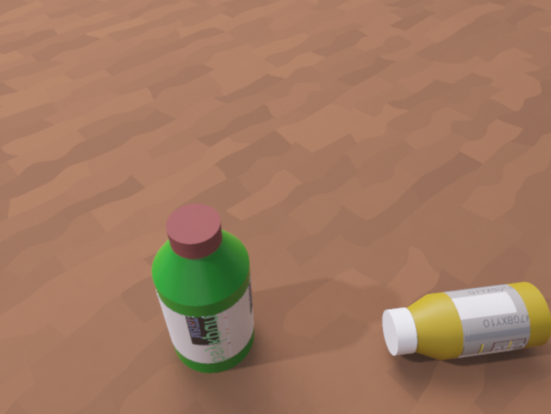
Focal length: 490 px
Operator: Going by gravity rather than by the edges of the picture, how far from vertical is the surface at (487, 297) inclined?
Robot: around 79 degrees
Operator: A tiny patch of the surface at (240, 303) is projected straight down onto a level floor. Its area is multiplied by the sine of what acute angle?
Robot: around 0 degrees
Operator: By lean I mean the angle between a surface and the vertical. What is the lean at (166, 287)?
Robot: around 34 degrees
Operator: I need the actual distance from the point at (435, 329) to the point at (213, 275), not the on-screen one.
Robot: around 150 mm
